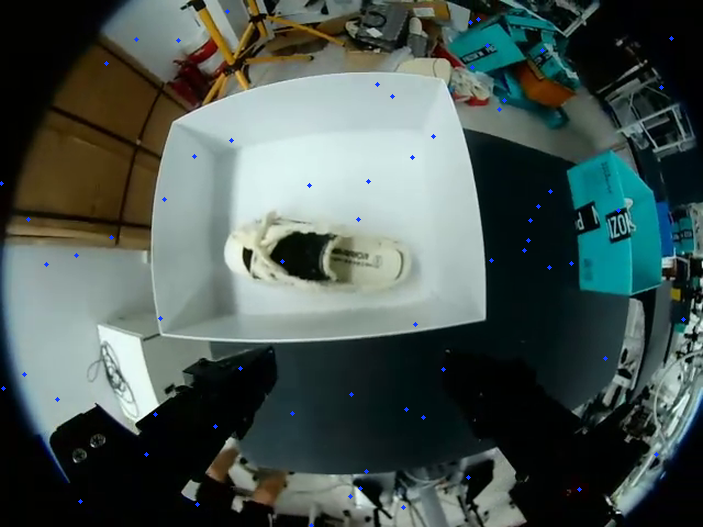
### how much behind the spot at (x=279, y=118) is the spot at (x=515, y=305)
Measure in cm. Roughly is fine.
8 cm

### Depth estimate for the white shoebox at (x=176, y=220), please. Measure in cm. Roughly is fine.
24 cm

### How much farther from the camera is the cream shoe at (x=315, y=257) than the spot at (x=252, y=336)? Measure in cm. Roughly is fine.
8 cm

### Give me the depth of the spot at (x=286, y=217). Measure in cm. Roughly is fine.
34 cm

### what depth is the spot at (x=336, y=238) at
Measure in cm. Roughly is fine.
29 cm

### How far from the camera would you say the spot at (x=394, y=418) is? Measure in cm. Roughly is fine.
35 cm

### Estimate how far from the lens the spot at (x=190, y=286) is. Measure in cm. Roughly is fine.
28 cm

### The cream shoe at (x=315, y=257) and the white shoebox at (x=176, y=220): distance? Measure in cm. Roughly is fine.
21 cm

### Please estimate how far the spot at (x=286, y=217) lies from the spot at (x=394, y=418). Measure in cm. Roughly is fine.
39 cm

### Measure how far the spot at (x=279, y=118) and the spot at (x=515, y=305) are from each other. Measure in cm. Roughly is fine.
50 cm

